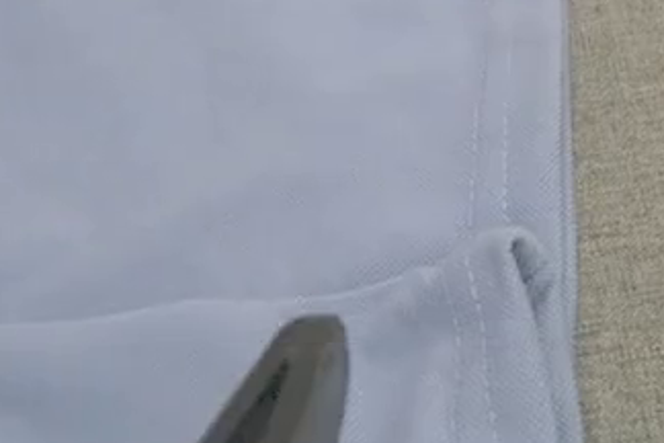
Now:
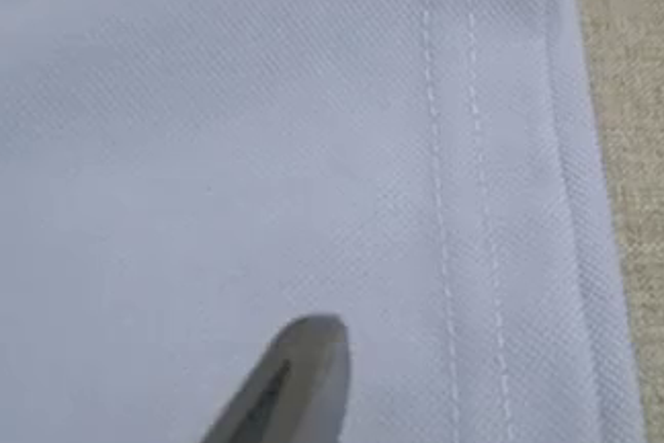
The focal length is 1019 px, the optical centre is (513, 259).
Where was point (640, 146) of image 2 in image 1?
[635, 32]
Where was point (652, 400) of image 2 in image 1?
[655, 177]
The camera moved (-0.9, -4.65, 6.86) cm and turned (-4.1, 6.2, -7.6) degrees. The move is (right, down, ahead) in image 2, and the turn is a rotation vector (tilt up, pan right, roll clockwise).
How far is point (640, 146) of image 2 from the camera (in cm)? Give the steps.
Same point in image 1: (635, 32)
Lens distortion: small
With the camera's turn undone = (635, 32) rotated by (4.1, -6.2, 7.6) degrees = (560, -32)
Parallax in y = -32 - 146 = -178 px
Pixels from centre = -32 - 259 = -291 px
Depth = (focal length × move down - pixels from centre × move ahead) / parallax = (1019 × (-4.65) - (-291) × 6.86) / (-178) = (-4738.35 - (-1996.26)) / (-178) = -2742.09 / (-178) = 15.4 cm
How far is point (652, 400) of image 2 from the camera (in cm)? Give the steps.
Same point in image 1: (655, 177)
Lens distortion: small
With the camera's turn undone = (655, 177) rotated by (4.1, -6.2, 7.6) degrees = (559, 117)
Parallax in y = 117 - 400 = -283 px
Pixels from centre = 117 - 259 = -142 px
Depth = (focal length × move down - pixels from centre × move ahead) / parallax = (1019 × (-4.65) - (-142) × 6.86) / (-283) = (-4738.35 - (-974.12)) / (-283) = -3764.23 / (-283) = 13.3 cm
